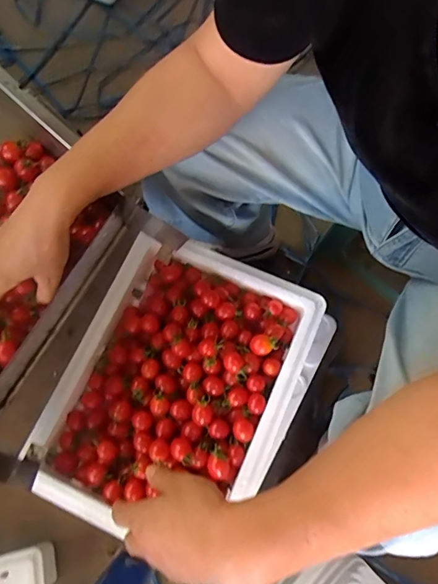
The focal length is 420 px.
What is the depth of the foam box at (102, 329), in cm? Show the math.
Opposite edges: (247, 264), (105, 532)
Physical size ≈ 37.6 cm
Apparent size = √((247 − 105)² + (532 − 264)²) = 303 px
Depth = focal length × physical size ÷ apparent size = 420 × 37.6 ÷ 303 = 52.1 cm
